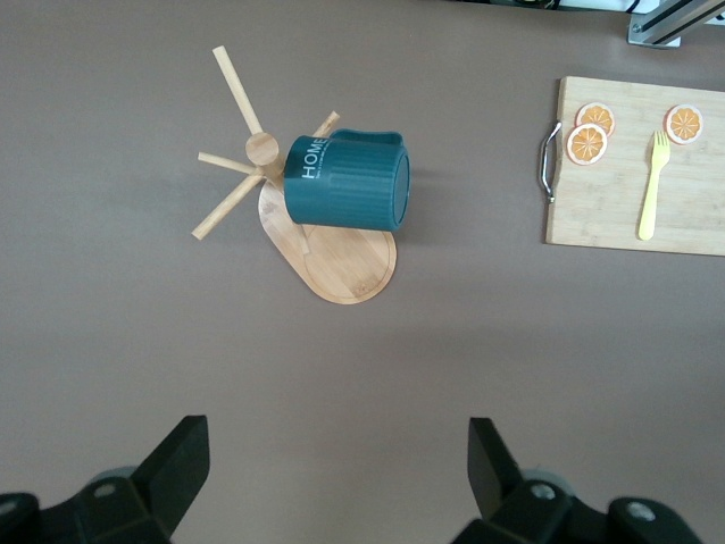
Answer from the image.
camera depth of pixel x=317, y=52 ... 60.5cm
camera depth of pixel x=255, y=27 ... 59.6cm
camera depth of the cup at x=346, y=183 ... 36.9cm
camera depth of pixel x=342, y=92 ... 61.2cm
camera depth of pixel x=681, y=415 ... 69.3cm
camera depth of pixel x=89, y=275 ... 60.0cm
